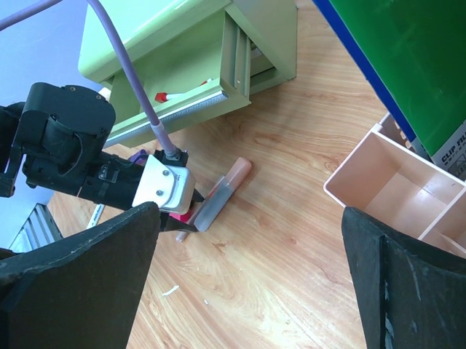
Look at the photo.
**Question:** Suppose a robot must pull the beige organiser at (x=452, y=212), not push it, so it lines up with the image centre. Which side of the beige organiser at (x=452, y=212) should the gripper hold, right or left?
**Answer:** left

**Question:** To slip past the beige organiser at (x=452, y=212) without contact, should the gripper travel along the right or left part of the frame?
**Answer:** left

